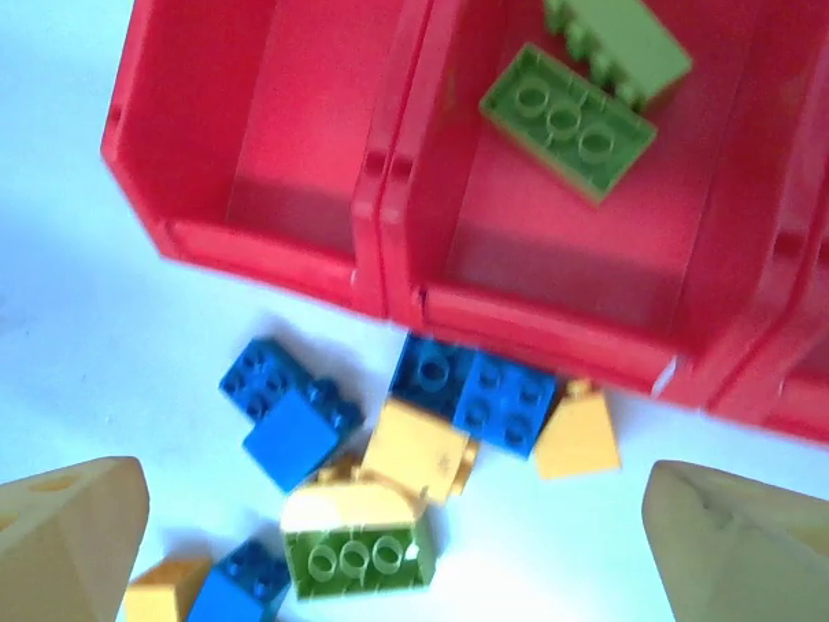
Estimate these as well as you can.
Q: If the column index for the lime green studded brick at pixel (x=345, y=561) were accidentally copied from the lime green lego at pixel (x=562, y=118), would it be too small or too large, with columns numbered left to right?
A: too large
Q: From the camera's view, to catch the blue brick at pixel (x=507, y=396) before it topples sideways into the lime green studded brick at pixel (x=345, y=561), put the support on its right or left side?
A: left
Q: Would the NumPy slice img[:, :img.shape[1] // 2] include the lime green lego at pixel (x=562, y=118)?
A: no
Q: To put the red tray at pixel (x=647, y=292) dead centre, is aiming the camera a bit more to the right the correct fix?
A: yes
